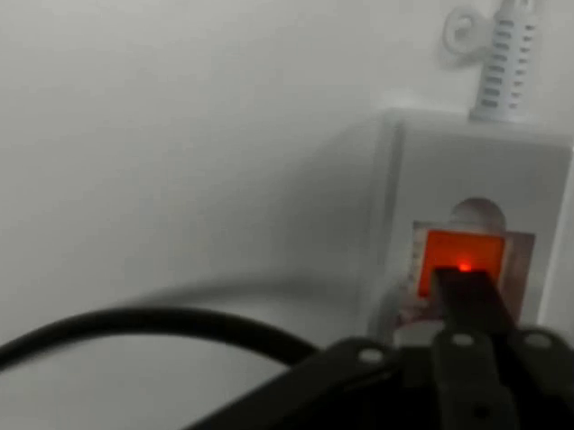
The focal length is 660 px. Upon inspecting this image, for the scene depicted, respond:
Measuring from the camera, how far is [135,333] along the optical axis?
0.720 ft

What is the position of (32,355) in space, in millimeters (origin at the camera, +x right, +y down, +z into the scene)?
(-85, 48, 230)

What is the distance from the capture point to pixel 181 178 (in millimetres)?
211

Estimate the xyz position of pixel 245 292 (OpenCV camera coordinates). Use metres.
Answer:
(-0.013, 0.026, 0.219)

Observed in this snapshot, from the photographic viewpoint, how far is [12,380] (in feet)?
0.763

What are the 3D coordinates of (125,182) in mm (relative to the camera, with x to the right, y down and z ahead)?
(-50, -10, 213)

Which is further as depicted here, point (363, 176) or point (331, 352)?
point (363, 176)

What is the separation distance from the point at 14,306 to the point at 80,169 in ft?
0.172

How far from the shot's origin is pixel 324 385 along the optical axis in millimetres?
110

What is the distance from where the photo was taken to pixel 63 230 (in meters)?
0.218

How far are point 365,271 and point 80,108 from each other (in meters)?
0.101

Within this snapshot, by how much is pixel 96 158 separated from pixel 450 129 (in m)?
0.109

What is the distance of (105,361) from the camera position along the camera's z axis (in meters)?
0.229

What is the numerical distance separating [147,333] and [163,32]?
9.4 centimetres

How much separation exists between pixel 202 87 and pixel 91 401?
0.114 m

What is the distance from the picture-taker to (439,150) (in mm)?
170

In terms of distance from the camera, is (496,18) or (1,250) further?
(1,250)

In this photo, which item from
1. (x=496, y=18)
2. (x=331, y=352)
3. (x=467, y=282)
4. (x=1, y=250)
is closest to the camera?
(x=331, y=352)

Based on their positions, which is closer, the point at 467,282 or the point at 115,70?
the point at 467,282

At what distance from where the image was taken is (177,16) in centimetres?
20.0

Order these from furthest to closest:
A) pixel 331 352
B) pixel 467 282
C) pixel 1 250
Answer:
pixel 1 250 → pixel 467 282 → pixel 331 352

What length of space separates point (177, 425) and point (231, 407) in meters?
0.138

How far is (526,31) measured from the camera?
187 mm
